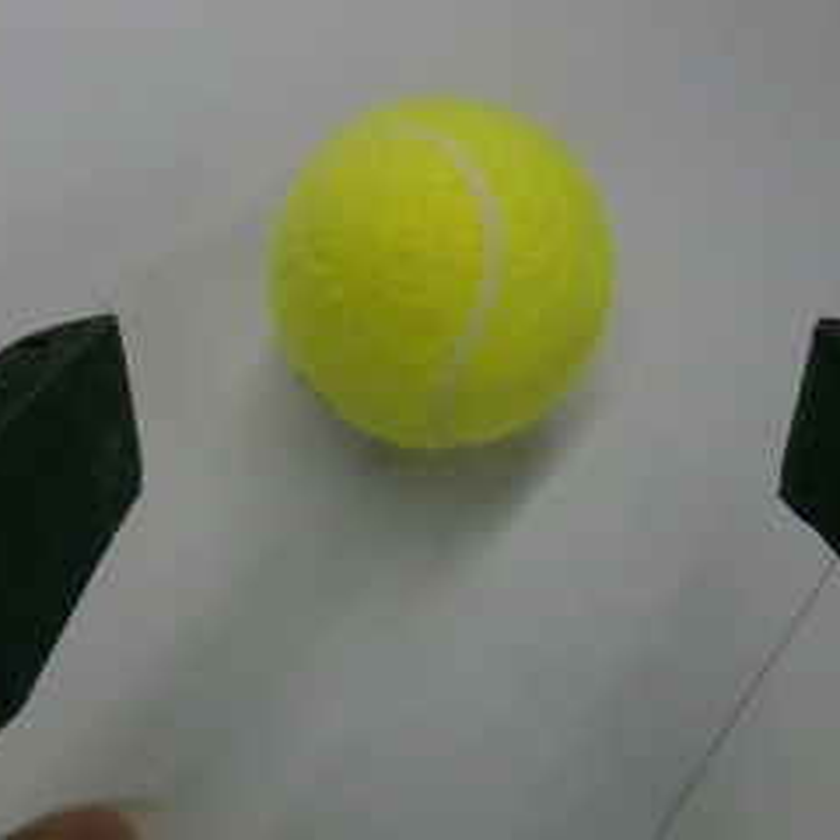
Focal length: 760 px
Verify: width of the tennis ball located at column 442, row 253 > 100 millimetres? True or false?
false
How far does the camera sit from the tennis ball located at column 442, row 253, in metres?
The camera is separated from the tennis ball located at column 442, row 253 by 0.119 metres.
